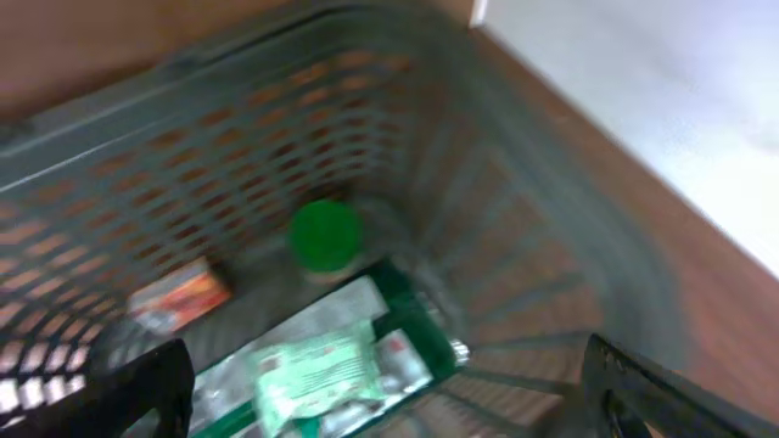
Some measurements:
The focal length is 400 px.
Can you see if the green round lid is left of the fingertips?
yes
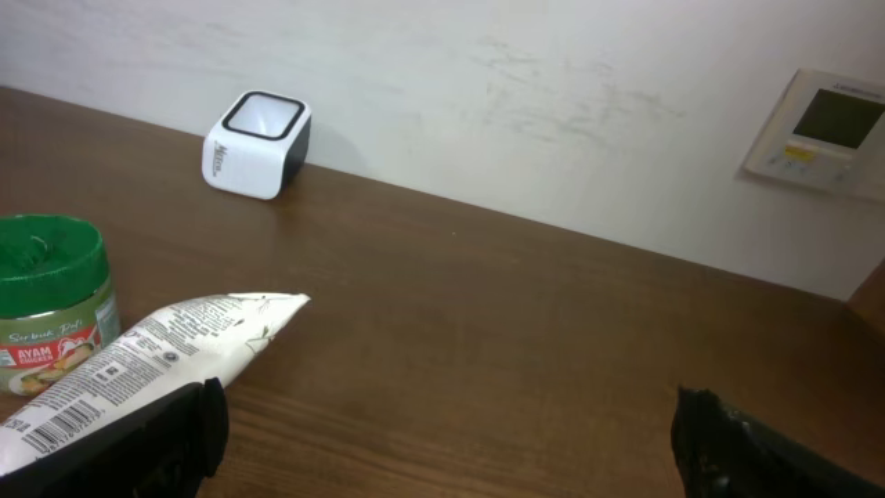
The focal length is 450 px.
Can you see if the green round lid is left of the fingertips?
yes
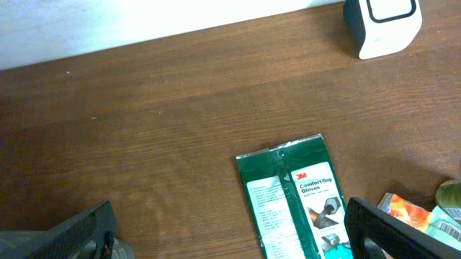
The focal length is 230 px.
Can you see if the barcode seen at (445, 227) is left of the fingertips?
no
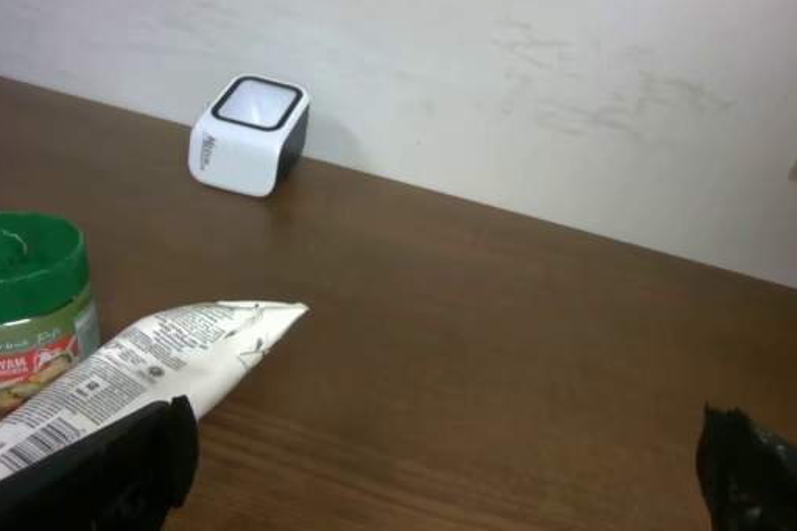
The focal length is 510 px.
Can you see if the green round lid is left of the fingertips?
yes
